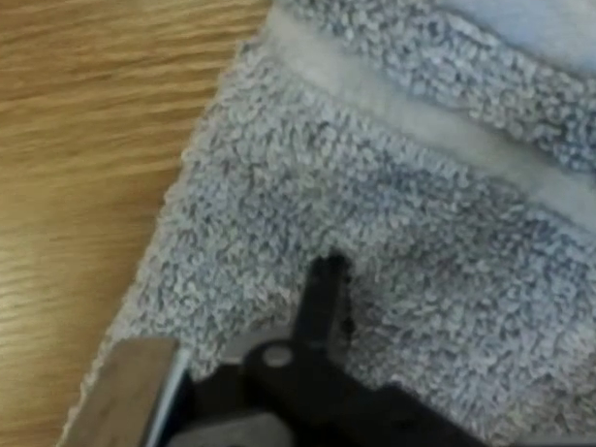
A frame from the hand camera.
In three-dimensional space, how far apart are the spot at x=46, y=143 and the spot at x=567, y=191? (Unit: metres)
Straight line: 0.121 metres.

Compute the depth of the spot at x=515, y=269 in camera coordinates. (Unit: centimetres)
It's about 15.3 centimetres away.

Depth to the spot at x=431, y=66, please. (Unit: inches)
I'd estimate 5.7 inches.

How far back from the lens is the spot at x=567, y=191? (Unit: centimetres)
Depth: 14.7 centimetres.

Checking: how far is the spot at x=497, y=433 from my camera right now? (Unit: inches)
The spot at x=497, y=433 sits about 6.4 inches away.

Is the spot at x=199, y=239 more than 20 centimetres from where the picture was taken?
no

